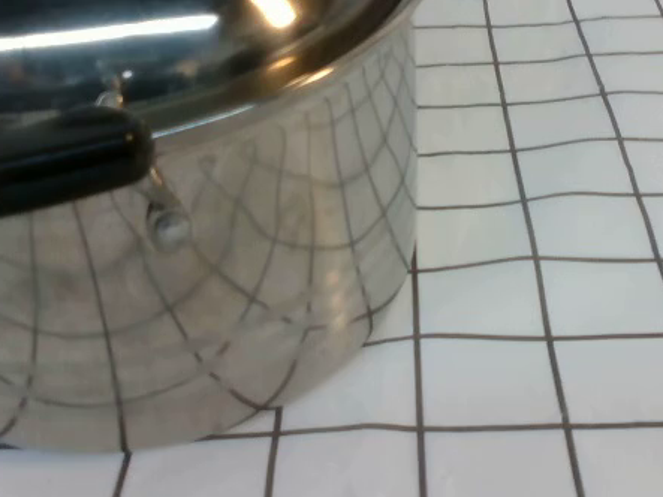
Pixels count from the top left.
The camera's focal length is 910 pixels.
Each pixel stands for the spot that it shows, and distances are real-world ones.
- the point at <478, 116> → the point at <322, 228> length: 20.0 centimeters
- the point at <142, 141> → the point at <253, 475> length: 14.9 centimeters
- the point at <240, 330> → the point at <117, 470> length: 7.1 centimeters
